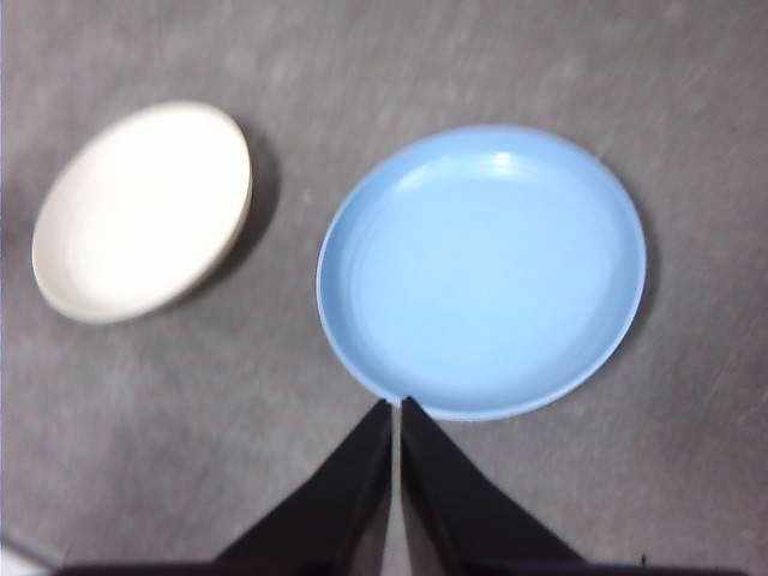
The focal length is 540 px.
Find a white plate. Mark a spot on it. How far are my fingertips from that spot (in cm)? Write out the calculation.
Where the fingertips would meet: at (397, 416), depth ≈ 12.3 cm
White plate: at (145, 209), depth ≈ 45.2 cm
Ahead = object depth − fingertip depth = 45.2 − 12.3 = 32.9 cm
Right of the fingertips ≈ -20.7 cm
Down from the fingertips ≈ -9.4 cm
Distance = √(ahead² + right² + down²) = √(32.9² + (-20.7)² + (-9.4)²) = 40.0 cm
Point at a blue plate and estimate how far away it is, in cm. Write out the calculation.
Location: (481, 267)
Edge pixels: (317, 273), (643, 273)
Size in the image = 643 − 317 = 326 px
Physical size ≈ 19.6 cm
Distance = focal length × physical size / size in the image = 540 × 19.6 / 326 = 32.5 cm
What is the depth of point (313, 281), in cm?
38.8
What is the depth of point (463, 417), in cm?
29.7
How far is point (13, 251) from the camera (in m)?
0.49
